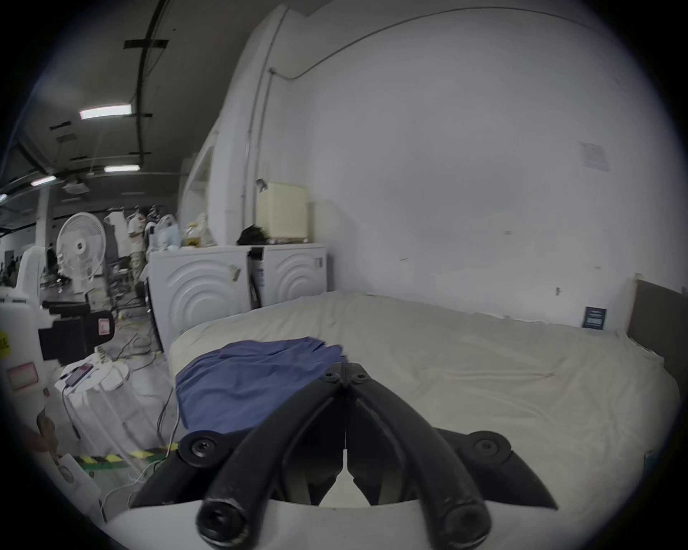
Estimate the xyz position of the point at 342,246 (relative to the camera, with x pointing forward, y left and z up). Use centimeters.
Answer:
(164.6, 1.5, 23.1)

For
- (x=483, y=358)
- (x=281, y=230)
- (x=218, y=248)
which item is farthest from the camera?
(x=281, y=230)

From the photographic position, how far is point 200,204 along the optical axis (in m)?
3.94

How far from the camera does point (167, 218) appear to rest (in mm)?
951

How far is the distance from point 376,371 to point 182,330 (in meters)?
0.95

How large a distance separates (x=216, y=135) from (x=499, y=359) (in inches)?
139.85

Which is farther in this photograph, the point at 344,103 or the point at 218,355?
the point at 344,103

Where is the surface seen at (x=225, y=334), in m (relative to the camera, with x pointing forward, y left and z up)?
(0.680, 0.457, -0.229)

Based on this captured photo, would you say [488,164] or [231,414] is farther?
[488,164]

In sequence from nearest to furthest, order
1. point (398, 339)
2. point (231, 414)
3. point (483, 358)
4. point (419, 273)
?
point (231, 414), point (483, 358), point (398, 339), point (419, 273)

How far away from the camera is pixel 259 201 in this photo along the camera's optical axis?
1509mm

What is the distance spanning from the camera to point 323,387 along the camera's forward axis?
8.2 centimetres

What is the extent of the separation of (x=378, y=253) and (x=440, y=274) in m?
0.47

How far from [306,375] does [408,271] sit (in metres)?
1.01

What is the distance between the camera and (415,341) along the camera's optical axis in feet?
2.20

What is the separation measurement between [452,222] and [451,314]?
0.53 metres

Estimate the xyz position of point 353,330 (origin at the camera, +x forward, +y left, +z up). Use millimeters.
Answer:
(766, -37, -214)

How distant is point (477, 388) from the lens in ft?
1.26

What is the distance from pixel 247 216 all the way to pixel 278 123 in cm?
124.0

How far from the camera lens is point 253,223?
1938 mm

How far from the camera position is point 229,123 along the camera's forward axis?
1689 millimetres

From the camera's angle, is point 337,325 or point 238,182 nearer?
point 337,325

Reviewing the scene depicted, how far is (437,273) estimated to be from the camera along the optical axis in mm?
1161
